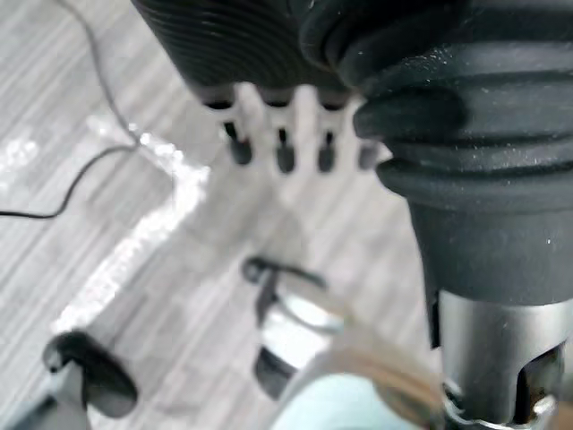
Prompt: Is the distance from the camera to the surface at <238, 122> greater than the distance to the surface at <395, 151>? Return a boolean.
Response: True

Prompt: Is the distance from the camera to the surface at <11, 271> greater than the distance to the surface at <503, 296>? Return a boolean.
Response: True

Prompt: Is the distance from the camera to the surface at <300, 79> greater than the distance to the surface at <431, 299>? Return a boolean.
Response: True

